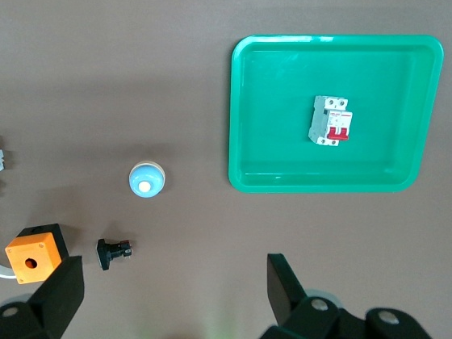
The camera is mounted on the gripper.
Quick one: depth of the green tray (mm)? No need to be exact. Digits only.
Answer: 539
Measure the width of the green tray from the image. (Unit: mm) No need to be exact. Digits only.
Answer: 334
